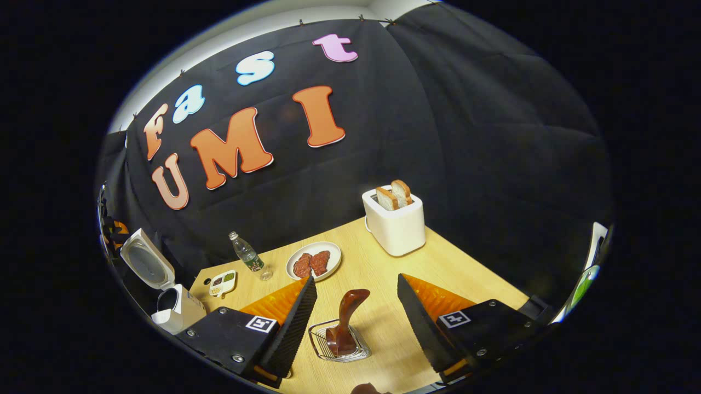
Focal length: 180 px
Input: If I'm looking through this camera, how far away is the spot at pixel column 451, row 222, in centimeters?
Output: Its depth is about 89.5 cm.
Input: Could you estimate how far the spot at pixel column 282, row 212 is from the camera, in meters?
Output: It's about 0.752 m away.
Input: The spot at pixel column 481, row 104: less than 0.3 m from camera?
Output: No.
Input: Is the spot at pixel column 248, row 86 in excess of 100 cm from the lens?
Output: No.
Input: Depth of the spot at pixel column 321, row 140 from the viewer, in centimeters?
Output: Maybe 69.6 cm.
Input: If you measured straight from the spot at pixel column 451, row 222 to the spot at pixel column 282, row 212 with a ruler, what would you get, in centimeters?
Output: Straight line: 90.5 cm.
